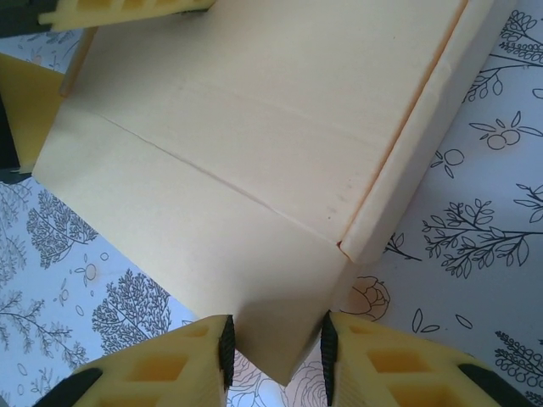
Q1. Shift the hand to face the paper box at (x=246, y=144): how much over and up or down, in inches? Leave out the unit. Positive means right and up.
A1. -0.4, 1.8

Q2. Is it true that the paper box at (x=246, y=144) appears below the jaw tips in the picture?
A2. no

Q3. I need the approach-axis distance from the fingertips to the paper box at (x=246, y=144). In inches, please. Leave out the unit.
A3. 1.2

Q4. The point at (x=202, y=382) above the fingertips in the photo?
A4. no

